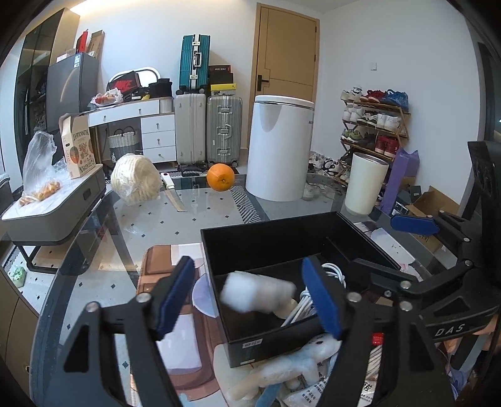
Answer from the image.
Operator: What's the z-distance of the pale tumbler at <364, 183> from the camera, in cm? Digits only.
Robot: 34
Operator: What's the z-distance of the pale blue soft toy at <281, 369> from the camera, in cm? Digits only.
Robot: 9
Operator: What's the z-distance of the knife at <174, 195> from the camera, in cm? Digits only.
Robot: 40
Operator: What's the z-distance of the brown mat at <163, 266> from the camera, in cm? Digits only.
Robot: 23
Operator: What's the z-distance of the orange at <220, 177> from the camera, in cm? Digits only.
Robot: 40
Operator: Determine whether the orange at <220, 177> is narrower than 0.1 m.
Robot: yes
